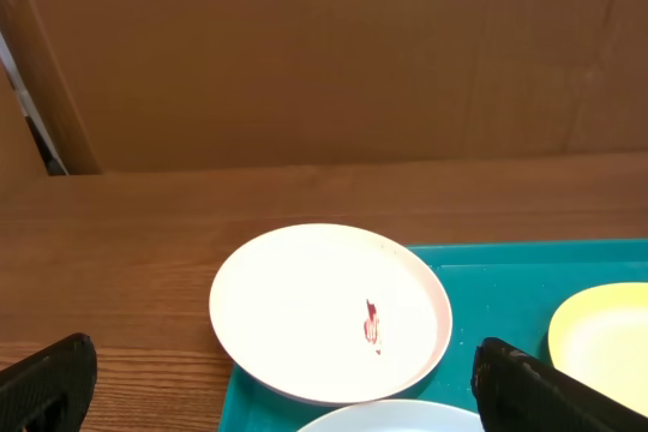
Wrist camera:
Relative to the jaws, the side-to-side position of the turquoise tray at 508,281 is 198 mm right.
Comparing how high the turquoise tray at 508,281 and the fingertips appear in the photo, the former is higher.
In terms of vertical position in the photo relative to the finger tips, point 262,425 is further down.
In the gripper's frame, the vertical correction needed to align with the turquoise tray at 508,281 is 130 mm down.
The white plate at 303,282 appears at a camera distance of 343 mm.
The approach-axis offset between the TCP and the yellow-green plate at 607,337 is 142 mm.
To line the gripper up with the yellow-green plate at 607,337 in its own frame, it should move 233 mm right and 128 mm down.
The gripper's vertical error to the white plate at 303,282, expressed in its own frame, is 130 mm down.
